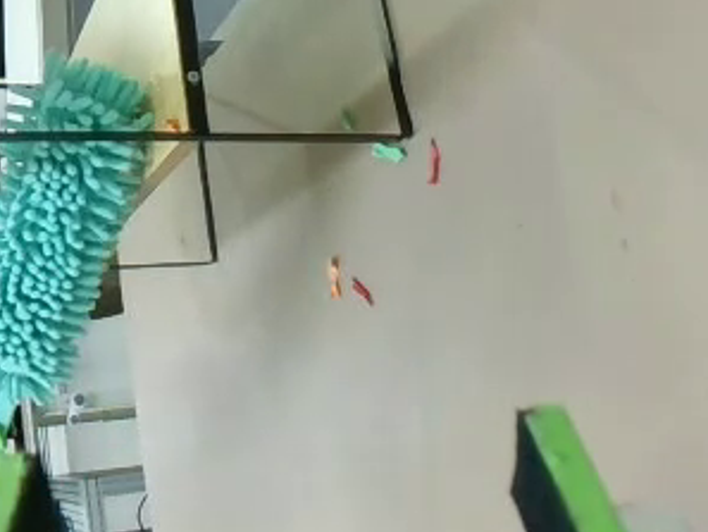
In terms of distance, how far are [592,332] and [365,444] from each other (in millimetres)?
266

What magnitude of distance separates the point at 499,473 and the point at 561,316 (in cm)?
11.7

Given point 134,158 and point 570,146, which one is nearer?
point 570,146

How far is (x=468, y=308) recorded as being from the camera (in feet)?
1.78

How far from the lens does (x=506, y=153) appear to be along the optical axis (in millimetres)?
499

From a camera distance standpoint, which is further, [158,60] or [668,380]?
[158,60]

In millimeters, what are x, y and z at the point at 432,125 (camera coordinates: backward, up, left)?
(-560, 92, -53)

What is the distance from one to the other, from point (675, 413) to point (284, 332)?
0.44 metres

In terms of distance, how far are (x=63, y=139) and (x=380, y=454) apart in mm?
329

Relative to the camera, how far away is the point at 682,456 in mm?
396

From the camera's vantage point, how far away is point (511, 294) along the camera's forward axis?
1.655 ft

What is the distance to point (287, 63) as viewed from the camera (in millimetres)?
741

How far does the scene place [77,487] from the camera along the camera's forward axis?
92.89 inches

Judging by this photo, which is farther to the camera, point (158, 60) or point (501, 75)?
point (158, 60)

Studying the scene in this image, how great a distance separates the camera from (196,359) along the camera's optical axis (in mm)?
995

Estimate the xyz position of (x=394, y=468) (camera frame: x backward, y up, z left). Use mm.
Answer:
(-630, -152, -32)

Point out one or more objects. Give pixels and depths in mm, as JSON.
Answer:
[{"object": "shelf", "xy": [165, 3], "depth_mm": 525}]

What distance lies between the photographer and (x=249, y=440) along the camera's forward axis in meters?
0.88
